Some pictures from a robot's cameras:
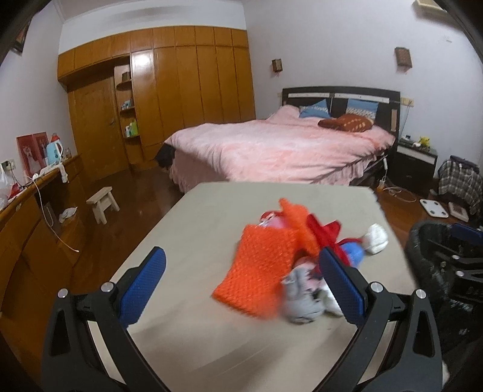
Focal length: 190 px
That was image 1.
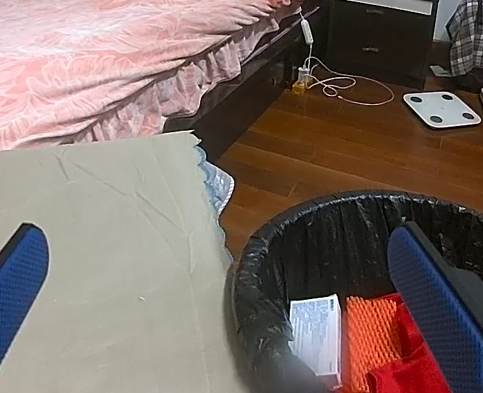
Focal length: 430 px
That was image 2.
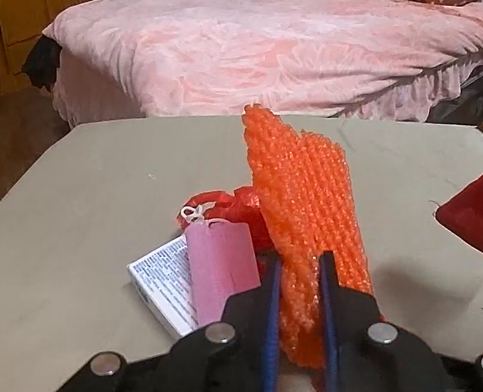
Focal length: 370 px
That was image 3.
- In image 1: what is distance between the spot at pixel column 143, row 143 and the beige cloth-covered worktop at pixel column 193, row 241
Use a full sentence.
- The direct distance between the spot at pixel column 143, row 143 and the beige cloth-covered worktop at pixel column 193, row 241 works out to 2899 millimeters.
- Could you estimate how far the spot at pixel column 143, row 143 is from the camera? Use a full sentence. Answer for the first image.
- Seen from the camera, the spot at pixel column 143, row 143 lies at a depth of 2641 millimeters.
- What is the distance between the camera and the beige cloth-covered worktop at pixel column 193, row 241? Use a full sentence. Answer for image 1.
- Along the camera's viewing axis, the beige cloth-covered worktop at pixel column 193, row 241 is 373 millimeters out.
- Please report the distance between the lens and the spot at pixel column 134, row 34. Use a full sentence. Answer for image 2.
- The distance between the lens and the spot at pixel column 134, row 34 is 982 millimeters.
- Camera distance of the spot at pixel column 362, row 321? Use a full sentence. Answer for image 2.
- The distance between the camera and the spot at pixel column 362, row 321 comes out to 467 millimeters.
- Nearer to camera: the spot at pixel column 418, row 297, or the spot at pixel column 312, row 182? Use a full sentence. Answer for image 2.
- Between the spot at pixel column 418, row 297 and the spot at pixel column 312, row 182, the one that comes first in depth is the spot at pixel column 418, row 297.
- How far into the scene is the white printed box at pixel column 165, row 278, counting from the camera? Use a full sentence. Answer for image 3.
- The white printed box at pixel column 165, row 278 is at a depth of 234 millimeters.
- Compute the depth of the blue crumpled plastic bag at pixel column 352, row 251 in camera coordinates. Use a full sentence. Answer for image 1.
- The distance between the lens and the blue crumpled plastic bag at pixel column 352, row 251 is 234 millimeters.
